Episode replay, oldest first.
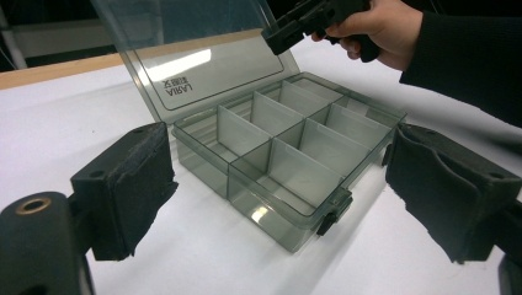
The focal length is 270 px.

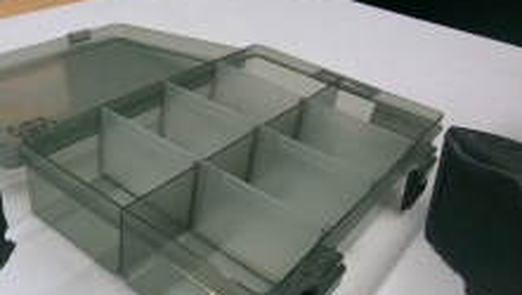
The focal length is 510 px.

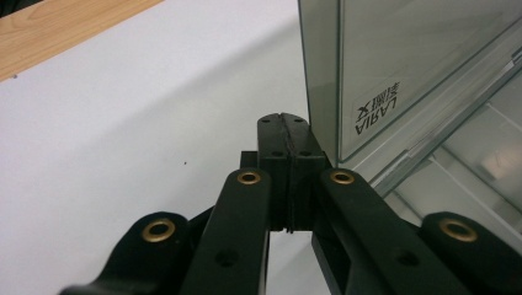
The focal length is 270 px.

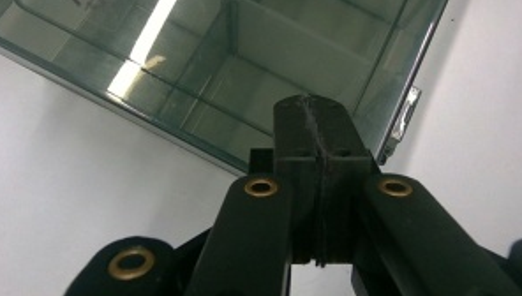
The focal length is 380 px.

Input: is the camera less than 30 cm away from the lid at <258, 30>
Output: Yes.
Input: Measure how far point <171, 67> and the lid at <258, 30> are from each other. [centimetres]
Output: About 4.4 cm.
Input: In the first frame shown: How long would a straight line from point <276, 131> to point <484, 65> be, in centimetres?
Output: About 23.7 cm.
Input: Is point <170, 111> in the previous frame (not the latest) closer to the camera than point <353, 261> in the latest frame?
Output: No.
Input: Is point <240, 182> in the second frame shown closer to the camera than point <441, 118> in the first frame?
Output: Yes.
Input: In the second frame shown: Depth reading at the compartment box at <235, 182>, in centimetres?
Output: About 21.9 cm.
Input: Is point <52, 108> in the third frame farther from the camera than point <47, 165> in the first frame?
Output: No.
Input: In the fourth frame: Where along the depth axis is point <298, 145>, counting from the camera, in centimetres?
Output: About 9.1 cm.
